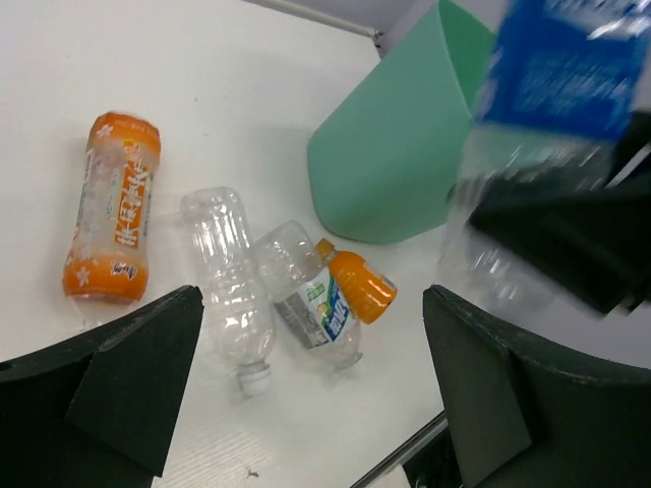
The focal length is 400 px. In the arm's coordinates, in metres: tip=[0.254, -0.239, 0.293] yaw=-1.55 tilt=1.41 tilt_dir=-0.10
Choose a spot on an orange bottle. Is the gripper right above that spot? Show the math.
Orange bottle: at (105, 269)
Where the gripper would land: (131, 386)
Error right in the picture ≈ -0.050 m
Error up in the picture ≈ 0.078 m
Picture right, in the arm's axes = (cos(yaw), sin(yaw)) = (cos(-1.55), sin(-1.55)) = (0.021, -1.000)
Picture up, in the arm's axes = (-sin(yaw), cos(yaw)) = (1.000, 0.021)
Move = error right × picture right + error up × picture up = -0.050 × (0.021, -1.000) + 0.078 × (1.000, 0.021) = (0.077, 0.052) m
New position = tip + move = (0.254, -0.239) + (0.077, 0.052) = (0.331, -0.187) m
Length of the move = √(0.077² + 0.052²) = 0.093 m
Lined up (within 0.02 m)? 0.093 ≥ 0.02, so no
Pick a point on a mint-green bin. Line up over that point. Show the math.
Mint-green bin: at (385, 155)
Where the gripper would land: (131, 386)
Error right in the picture ≈ 0.183 m
Error up in the picture ≈ 0.250 m
Picture right, in the arm's axes = (cos(yaw), sin(yaw)) = (cos(-1.55), sin(-1.55)) = (0.021, -1.000)
Picture up, in the arm's axes = (-sin(yaw), cos(yaw)) = (1.000, 0.021)
Move = error right × picture right + error up × picture up = 0.183 × (0.021, -1.000) + 0.250 × (1.000, 0.021) = (0.254, -0.178) m
New position = tip + move = (0.254, -0.239) + (0.254, -0.178) = (0.508, -0.417) m
Length of the move = √(0.254² + (-0.178)²) = 0.310 m
Lined up already (within 0.02 m)? 0.310 ≥ 0.02, so no
